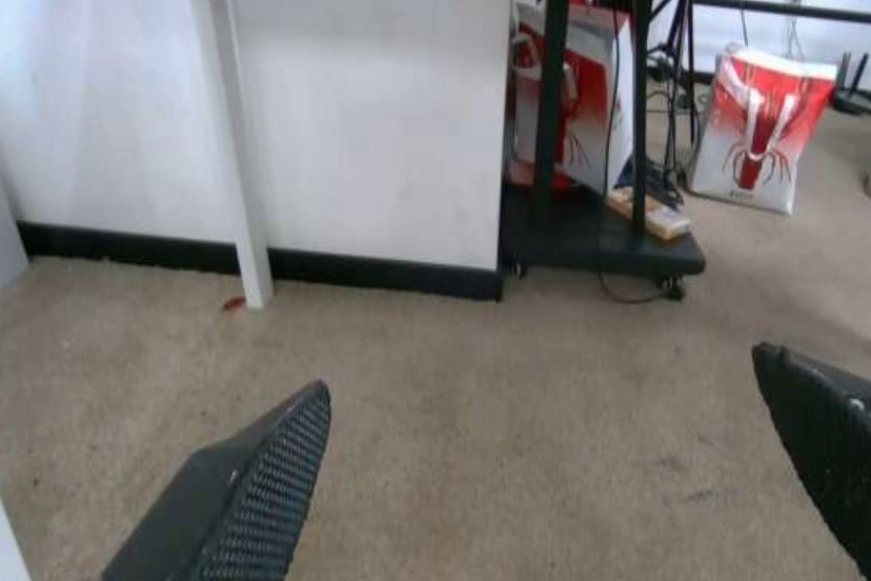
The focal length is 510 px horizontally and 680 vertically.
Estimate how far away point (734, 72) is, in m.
1.353
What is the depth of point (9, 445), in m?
0.646
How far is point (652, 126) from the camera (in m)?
1.963
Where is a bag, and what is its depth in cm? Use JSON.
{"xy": [767, 99], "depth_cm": 133.7}
